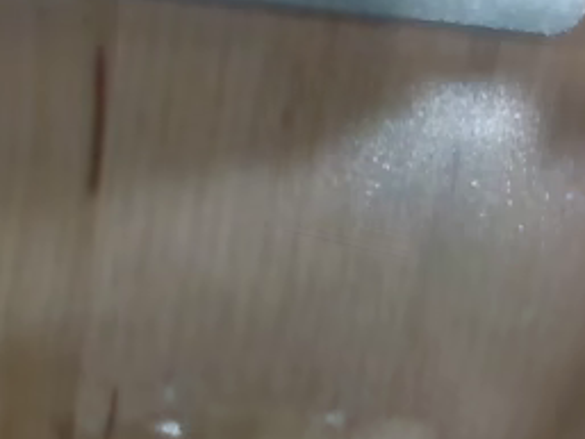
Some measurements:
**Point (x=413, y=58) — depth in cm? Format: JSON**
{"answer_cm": 16}

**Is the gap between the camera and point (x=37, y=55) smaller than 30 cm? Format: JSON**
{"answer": true}

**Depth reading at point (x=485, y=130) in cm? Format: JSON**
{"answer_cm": 16}

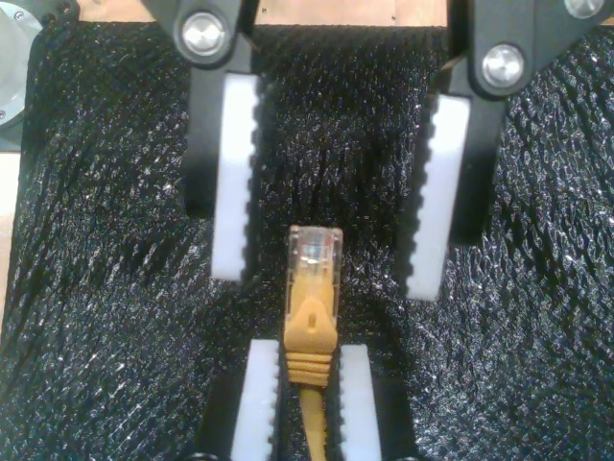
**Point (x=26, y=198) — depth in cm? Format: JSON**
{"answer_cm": 40}

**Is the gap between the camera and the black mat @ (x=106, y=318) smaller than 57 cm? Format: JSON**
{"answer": true}

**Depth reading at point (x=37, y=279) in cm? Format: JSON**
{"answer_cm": 39}

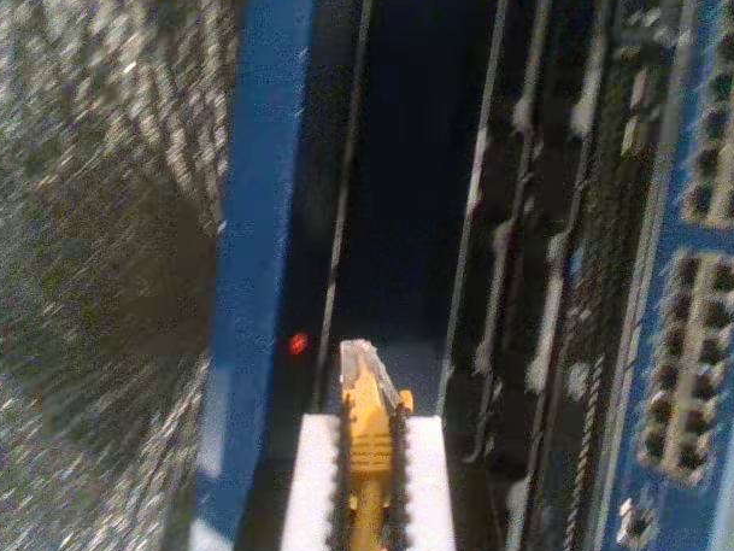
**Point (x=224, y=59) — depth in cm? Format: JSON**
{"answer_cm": 34}

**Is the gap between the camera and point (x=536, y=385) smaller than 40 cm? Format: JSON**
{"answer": true}

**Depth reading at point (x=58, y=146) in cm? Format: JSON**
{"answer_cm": 30}

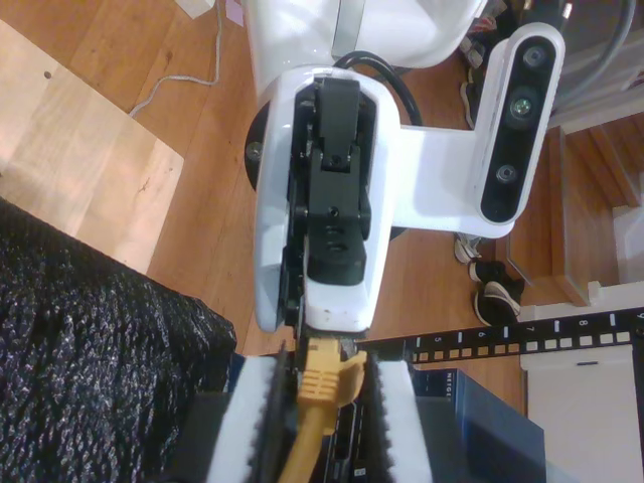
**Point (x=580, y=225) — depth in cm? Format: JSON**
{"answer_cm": 341}

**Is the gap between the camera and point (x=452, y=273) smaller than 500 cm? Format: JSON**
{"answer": true}

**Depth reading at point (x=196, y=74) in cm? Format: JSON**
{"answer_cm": 189}

